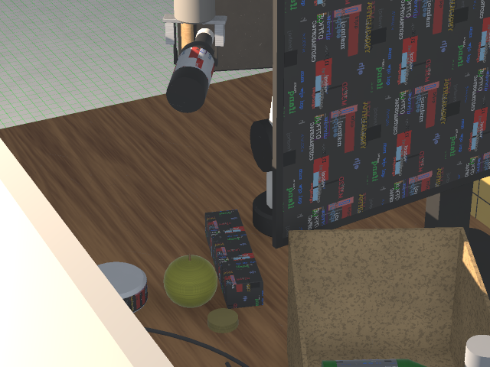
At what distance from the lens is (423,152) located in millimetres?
1440

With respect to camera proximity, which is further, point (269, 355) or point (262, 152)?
point (262, 152)

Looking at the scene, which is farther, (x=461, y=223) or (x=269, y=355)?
(x=461, y=223)

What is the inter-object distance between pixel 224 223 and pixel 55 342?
0.823 meters

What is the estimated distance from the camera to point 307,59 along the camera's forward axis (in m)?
1.282

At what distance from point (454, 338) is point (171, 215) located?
1.628ft

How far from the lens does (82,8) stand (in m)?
4.786

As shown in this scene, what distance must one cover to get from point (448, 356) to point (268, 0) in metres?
1.396

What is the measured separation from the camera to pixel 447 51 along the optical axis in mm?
1391

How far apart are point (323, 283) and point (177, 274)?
20.3 centimetres

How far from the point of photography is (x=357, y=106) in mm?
1350

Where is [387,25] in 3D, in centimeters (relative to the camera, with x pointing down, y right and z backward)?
(-17.5, 15.8, -132.4)

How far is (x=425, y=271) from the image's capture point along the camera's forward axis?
1.388 metres

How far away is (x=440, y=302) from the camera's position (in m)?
1.410

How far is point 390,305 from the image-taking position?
1.410 m

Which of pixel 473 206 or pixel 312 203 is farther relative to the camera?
pixel 473 206

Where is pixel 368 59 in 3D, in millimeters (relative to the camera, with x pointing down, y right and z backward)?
(-138, 138, -1330)
